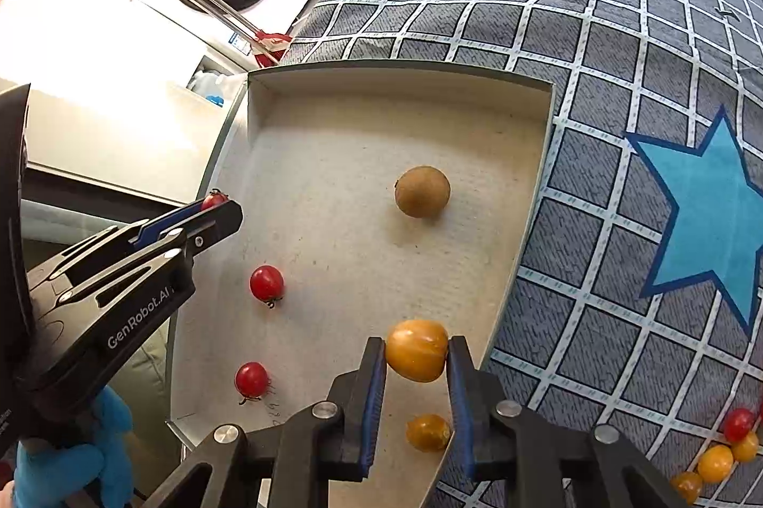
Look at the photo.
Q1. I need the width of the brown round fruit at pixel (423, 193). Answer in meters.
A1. 0.027 m

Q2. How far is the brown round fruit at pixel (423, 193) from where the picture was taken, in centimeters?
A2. 15.2 cm

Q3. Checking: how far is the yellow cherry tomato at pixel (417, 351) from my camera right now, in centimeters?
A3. 11.1 cm

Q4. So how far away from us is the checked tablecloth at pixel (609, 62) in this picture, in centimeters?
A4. 14.6 cm

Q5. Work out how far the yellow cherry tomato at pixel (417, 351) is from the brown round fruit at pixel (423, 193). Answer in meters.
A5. 0.076 m

